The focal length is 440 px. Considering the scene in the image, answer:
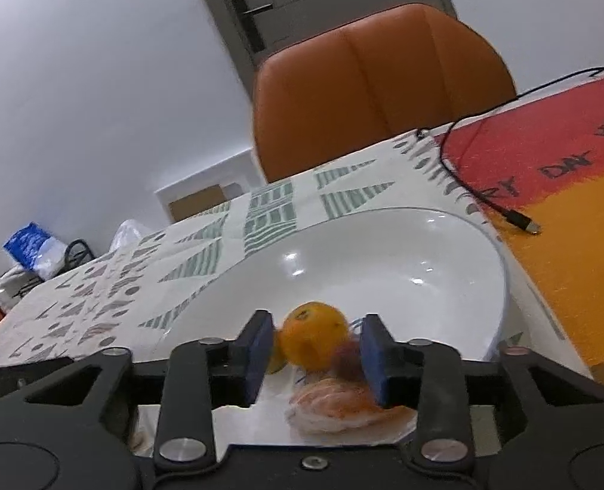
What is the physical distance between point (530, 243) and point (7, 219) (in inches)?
91.57

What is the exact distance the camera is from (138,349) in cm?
34.3

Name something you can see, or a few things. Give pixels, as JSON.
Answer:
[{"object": "small dark red fruit", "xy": [350, 359]}]

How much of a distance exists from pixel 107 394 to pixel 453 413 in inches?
2.37

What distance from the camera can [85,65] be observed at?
159.8cm

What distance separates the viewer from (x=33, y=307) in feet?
1.889

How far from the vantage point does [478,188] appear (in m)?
0.357

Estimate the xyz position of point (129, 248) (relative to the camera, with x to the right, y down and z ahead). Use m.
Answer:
(-0.247, 0.008, 0.606)

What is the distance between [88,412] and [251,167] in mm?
1758

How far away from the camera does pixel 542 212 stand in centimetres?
28.9

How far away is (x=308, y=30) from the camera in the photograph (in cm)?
155.6

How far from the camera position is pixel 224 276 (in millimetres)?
316

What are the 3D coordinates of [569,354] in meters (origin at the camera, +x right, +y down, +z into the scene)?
(0.120, 0.052, 0.171)

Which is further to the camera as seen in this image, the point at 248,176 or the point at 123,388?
the point at 248,176

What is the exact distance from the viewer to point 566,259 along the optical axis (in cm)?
23.9

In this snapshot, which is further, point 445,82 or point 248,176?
point 248,176

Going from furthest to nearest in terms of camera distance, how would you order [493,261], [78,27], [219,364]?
1. [78,27]
2. [493,261]
3. [219,364]

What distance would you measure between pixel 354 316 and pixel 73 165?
74.62 inches
